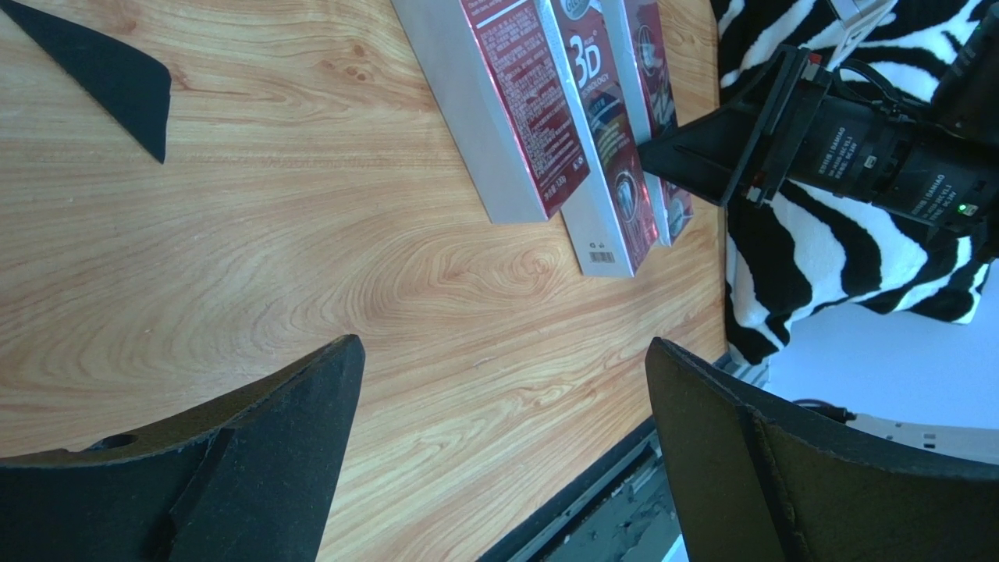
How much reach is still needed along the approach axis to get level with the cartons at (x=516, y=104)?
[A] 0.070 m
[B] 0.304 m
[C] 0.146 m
C
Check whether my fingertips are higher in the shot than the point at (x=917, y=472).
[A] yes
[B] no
A
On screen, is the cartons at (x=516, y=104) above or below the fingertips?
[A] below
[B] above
B
